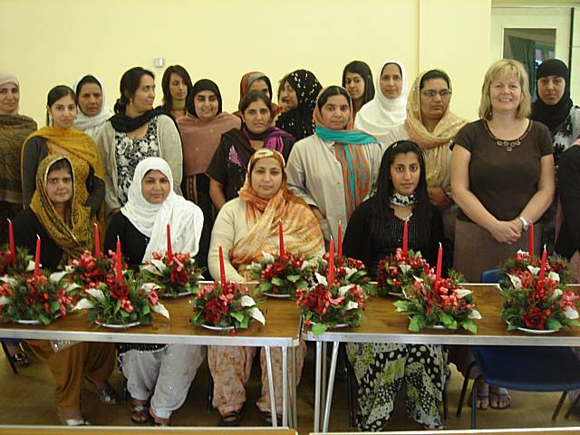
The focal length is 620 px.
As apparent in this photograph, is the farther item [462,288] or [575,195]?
[575,195]

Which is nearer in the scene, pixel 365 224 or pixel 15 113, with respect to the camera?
pixel 365 224

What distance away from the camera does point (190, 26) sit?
247 inches

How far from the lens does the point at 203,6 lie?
6.25m

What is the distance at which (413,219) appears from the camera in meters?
3.03

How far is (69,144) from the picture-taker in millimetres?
3641

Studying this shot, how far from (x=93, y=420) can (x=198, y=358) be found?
59cm

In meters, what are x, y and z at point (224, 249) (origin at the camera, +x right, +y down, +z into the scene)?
(-0.32, 0.16, 3.06)

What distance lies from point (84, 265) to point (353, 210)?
61.1 inches

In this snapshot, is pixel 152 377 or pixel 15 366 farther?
pixel 15 366

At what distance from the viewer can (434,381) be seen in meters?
2.66

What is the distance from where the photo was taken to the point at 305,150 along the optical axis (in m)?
3.52

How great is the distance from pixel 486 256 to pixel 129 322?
183 cm

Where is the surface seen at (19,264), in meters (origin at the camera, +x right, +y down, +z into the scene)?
(-1.13, 0.19, 2.60)

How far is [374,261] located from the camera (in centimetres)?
303

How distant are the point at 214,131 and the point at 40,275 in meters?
1.82

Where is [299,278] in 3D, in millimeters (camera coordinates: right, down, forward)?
(38, 244, 2490)

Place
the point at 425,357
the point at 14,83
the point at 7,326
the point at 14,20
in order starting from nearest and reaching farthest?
the point at 7,326
the point at 425,357
the point at 14,83
the point at 14,20

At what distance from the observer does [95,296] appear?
7.20 feet

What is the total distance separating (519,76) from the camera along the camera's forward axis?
297 cm

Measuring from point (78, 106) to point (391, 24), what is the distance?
3431 mm

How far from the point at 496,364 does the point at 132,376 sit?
1.61m

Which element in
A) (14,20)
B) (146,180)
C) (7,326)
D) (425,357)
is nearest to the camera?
(7,326)
